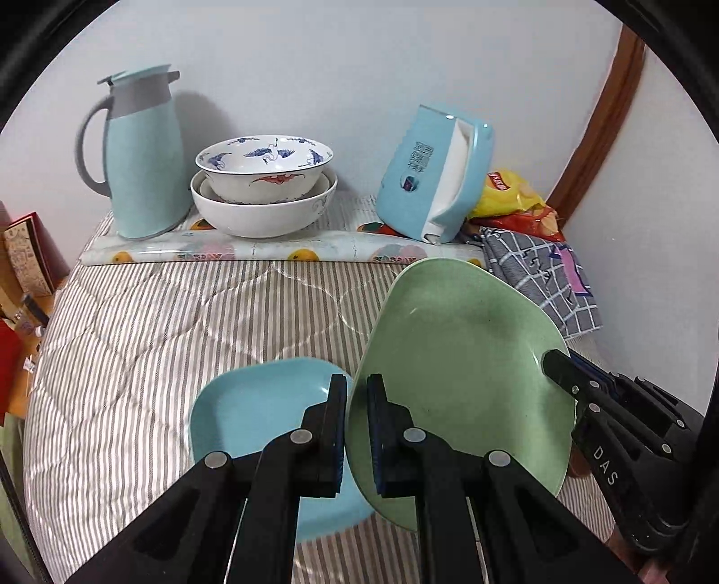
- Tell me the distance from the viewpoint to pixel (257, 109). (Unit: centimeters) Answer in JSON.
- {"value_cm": 31.9}
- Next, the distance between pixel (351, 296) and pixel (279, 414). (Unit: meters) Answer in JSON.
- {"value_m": 0.157}
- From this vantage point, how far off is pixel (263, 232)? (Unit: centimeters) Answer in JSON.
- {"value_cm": 29.5}
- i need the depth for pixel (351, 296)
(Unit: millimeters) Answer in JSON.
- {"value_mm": 317}
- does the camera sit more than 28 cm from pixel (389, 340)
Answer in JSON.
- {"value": false}
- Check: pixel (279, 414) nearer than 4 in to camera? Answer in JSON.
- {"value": false}
